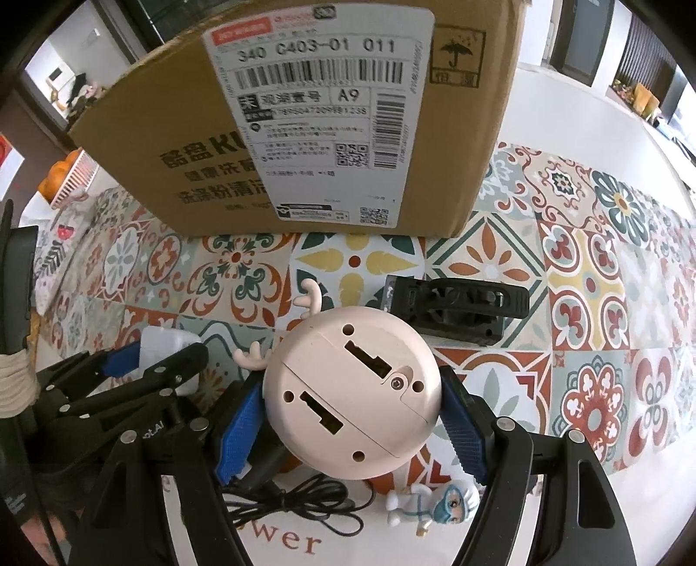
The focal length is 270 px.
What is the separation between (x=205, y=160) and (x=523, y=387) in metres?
0.23

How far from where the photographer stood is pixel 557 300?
14.7 centimetres

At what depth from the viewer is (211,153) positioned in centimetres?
10.7

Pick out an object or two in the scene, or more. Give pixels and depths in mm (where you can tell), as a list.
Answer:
- pink antlered toy (353, 388): 92 mm
- coiled black cable (296, 510)
- cardboard box (305, 131): 96 mm
- black clip-shaped gadget (457, 311)
- small masked figurine (435, 507): 103 mm

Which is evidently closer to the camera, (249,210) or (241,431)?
(241,431)

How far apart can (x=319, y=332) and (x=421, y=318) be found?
0.06m

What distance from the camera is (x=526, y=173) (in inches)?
7.12

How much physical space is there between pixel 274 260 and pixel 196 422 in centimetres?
13.5

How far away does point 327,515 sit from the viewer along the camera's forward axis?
0.12 meters

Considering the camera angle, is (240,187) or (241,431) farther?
(240,187)

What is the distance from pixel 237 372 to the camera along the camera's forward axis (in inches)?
6.49

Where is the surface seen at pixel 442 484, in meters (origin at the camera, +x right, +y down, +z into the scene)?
(0.054, 0.110, 0.126)

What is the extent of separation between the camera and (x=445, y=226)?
152mm

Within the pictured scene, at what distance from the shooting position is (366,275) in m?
0.17

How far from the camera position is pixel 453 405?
0.09 meters

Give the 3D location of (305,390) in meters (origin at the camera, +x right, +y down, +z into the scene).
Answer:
(-0.017, 0.032, 0.091)

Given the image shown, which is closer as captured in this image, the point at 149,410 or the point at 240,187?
the point at 149,410

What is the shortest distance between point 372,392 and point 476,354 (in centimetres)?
8.8
